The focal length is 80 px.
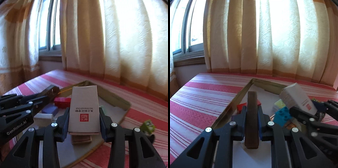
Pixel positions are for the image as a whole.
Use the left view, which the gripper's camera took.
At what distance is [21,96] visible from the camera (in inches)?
4.75

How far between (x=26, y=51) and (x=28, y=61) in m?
0.128

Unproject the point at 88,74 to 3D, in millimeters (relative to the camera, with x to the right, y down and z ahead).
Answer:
(29, -59, 495)

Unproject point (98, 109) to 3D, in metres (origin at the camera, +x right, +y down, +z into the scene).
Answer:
(0.019, 0.034, 0.103)

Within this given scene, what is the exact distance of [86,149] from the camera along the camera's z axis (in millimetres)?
123

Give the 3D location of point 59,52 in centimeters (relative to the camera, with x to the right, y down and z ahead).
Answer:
(-23.7, -30.7, 69.2)

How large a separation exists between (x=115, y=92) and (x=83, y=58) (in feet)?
0.868

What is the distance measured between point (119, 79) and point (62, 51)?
1.403 ft

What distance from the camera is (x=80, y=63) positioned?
0.480m

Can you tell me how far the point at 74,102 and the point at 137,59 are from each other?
0.358 m

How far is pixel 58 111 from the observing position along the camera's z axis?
0.220m

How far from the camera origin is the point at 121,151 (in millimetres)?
38

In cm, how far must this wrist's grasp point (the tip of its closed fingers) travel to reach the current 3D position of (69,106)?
11.2

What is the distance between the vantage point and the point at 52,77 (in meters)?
0.471

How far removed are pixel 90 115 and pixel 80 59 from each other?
0.417 metres

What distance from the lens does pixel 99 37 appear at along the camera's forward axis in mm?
346

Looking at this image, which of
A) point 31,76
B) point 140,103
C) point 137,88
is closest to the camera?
point 140,103

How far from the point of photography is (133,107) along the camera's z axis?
0.818 feet

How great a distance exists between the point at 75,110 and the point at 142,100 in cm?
33.0

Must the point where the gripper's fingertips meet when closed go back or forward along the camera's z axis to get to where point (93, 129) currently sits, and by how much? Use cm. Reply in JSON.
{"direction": "back", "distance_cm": 4.3}

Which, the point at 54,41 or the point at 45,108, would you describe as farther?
the point at 54,41

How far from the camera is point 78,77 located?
46.9cm

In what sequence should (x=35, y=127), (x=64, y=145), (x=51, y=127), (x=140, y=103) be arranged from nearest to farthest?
(x=51, y=127)
(x=64, y=145)
(x=35, y=127)
(x=140, y=103)

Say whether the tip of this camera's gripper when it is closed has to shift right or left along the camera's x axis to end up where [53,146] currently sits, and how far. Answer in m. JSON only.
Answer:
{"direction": "left", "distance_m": 0.025}

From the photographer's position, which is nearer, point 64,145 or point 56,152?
point 56,152

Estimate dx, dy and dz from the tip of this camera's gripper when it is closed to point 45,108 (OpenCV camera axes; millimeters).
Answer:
(-110, 25, 76)
